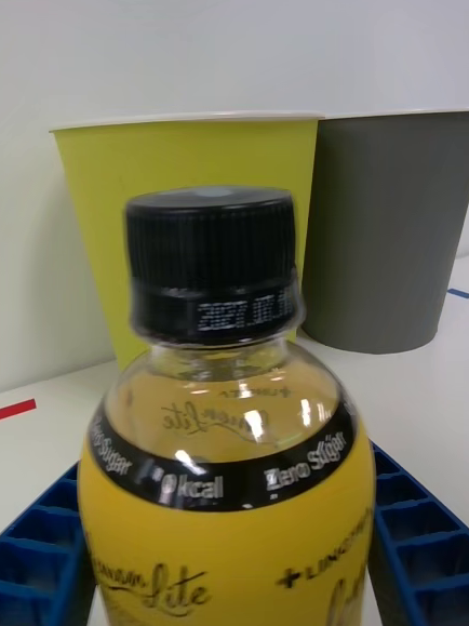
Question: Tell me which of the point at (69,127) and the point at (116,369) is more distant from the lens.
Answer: The point at (116,369).

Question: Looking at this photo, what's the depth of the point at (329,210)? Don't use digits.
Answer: Sixteen inches.

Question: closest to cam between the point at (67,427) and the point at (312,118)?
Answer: The point at (312,118).

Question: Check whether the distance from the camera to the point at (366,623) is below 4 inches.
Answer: No.

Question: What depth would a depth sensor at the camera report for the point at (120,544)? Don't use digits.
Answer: Three inches.

